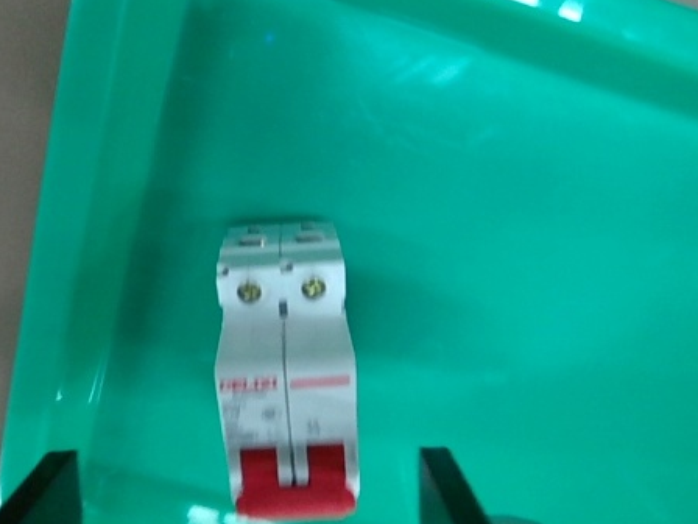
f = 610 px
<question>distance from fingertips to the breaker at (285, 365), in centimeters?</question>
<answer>Roughly 3.3 centimeters.</answer>
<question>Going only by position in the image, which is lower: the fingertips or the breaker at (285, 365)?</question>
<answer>The fingertips.</answer>
